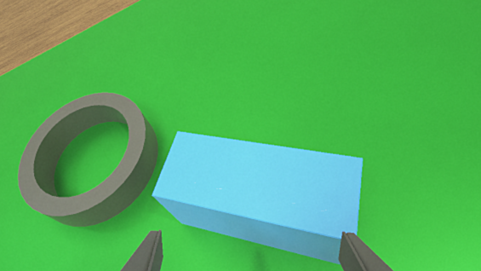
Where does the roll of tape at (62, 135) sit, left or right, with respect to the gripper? Left
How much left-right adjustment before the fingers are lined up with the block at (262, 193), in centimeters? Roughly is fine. 1 centimeter right
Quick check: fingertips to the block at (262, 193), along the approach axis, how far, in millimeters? 49 millimeters
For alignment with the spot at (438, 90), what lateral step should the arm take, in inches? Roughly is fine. 5 inches right
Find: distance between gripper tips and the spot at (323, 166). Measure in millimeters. 67 millimeters
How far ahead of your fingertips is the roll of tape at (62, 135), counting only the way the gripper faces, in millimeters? 156 millimeters
